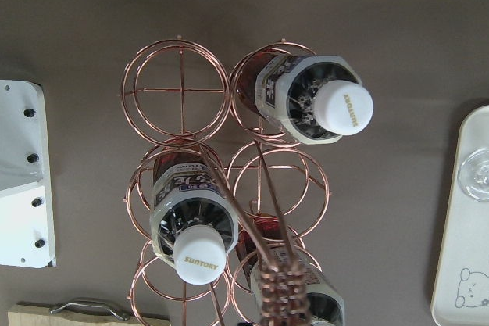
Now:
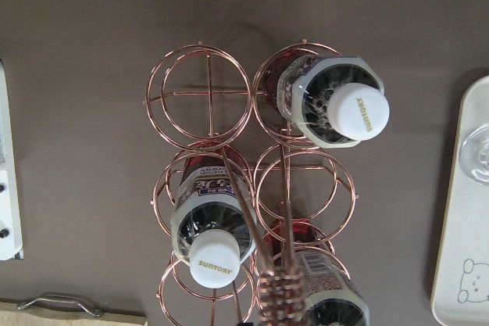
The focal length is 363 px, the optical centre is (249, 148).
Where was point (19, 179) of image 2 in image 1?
[54, 193]
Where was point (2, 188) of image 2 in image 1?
[40, 201]
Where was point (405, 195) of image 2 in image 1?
[408, 210]
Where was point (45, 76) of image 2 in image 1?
[82, 100]
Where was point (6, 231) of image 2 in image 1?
[42, 241]
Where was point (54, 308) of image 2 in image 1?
[83, 312]
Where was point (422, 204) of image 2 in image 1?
[423, 218]
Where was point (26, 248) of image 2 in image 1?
[59, 257]
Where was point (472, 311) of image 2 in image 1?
[469, 315]
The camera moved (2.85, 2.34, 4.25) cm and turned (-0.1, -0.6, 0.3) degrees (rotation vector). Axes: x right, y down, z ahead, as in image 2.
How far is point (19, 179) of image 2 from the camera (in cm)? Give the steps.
Match in image 1: (54, 193)
Lens distortion: small
Without the rotation = (54, 193) rotated by (0.1, 0.6, -0.3) degrees = (59, 193)
Disparity in x = 59 - 19 = 40 px
Pixels from centre = 59 - 249 = -190 px
Depth = (focal length * move right - pixels from centre * move ahead) / disparity = (363 * 2.85 - (-190) * 4.25) / 40 = (1034.55 - (-807.5)) / 40 = 1842.05 / 40 = 46.1 cm
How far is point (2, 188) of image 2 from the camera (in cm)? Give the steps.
Match in image 1: (40, 201)
Lens distortion: small
Without the rotation = (40, 201) rotated by (0.1, 0.6, -0.3) degrees = (45, 201)
Disparity in x = 45 - 2 = 43 px
Pixels from centre = 45 - 249 = -204 px
Depth = (focal length * move right - pixels from centre * move ahead) / disparity = (363 * 2.85 - (-204) * 4.25) / 43 = (1034.55 - (-867)) / 43 = 1901.55 / 43 = 44.2 cm
